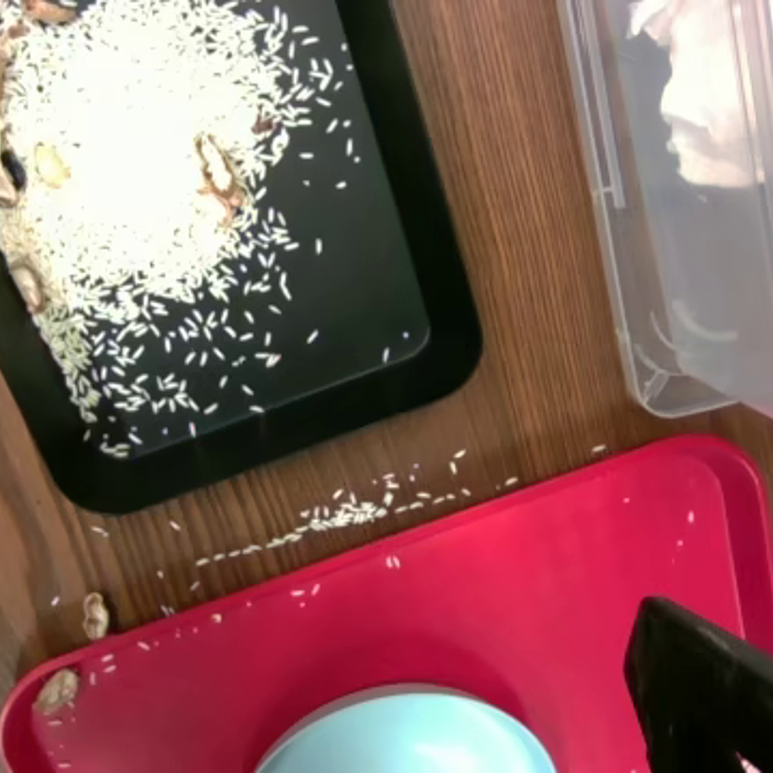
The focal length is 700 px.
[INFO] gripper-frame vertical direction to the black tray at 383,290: down
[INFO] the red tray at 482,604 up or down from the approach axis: down
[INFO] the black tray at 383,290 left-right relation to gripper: right
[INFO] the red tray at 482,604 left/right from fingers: right 4 in
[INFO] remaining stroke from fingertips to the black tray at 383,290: 9 in
